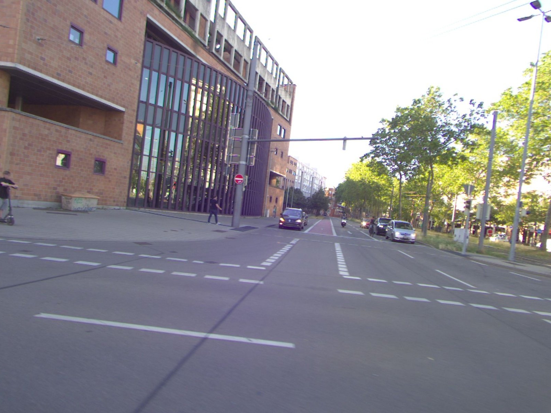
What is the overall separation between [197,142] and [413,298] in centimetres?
2318

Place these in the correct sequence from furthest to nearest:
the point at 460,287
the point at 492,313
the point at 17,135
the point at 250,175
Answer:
the point at 250,175 > the point at 17,135 > the point at 460,287 > the point at 492,313

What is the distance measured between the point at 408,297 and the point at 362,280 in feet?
5.35

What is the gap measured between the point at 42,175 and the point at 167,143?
910 cm

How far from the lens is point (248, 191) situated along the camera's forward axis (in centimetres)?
3417

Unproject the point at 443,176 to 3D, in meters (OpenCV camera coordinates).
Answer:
(27.75, -4.69, 55.89)

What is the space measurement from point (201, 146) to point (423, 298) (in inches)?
921

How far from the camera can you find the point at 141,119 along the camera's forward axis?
24420mm

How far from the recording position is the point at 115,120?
22.8 meters

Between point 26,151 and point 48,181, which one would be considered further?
point 48,181

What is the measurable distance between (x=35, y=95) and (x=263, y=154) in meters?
21.6

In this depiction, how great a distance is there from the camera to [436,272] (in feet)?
39.6

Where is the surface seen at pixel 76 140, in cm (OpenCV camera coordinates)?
(-1133, -360, 1959)

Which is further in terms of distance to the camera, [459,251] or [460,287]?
[459,251]

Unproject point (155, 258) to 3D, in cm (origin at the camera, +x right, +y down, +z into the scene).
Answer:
(-317, 134, 895)

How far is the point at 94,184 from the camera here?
823 inches

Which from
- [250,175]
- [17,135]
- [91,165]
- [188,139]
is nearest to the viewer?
[17,135]

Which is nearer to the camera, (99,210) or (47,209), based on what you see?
(47,209)

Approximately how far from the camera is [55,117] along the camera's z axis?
2318 centimetres

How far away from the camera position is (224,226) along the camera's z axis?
72.9ft

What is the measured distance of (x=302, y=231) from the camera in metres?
28.3

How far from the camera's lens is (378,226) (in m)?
32.5

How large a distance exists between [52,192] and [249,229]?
11634mm
